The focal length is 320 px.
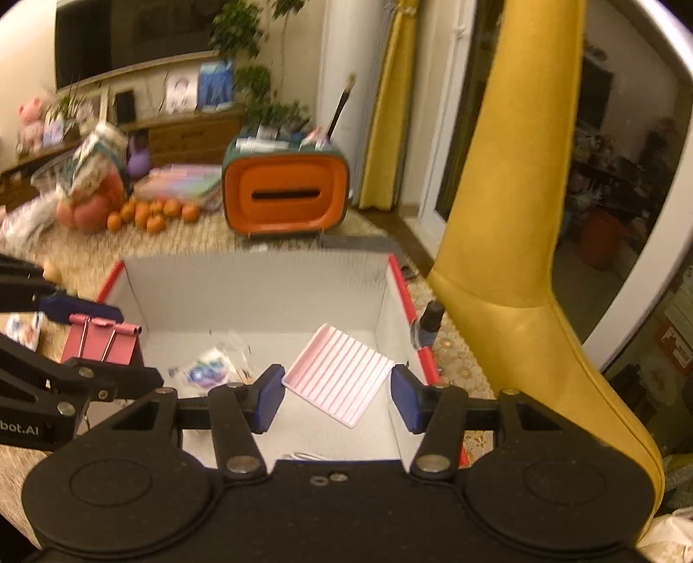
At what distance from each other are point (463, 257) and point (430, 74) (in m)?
1.236

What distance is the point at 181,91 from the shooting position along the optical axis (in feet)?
4.844

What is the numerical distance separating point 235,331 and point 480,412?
0.316m

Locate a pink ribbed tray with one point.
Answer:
(342, 373)

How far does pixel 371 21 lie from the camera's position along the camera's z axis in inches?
43.46

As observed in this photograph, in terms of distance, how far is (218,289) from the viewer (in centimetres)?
31.4

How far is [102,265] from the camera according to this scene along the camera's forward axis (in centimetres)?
43.2

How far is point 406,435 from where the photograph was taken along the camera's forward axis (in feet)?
0.837

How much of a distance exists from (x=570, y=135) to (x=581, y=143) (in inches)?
101.57

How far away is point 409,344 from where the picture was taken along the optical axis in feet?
0.813

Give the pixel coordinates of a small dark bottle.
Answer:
(429, 325)

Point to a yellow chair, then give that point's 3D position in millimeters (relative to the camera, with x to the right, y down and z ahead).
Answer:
[520, 303], at (245, 11, 390)

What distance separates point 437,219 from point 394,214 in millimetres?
251

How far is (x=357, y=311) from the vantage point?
0.353m

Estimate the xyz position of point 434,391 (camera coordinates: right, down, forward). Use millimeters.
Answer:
(30, 30, 96)

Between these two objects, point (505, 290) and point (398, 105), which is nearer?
point (505, 290)

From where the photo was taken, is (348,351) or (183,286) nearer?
(348,351)

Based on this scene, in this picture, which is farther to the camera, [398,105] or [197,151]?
[197,151]

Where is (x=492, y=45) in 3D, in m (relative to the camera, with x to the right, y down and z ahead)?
(0.704, -1.154, 1.023)

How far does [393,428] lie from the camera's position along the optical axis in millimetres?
286
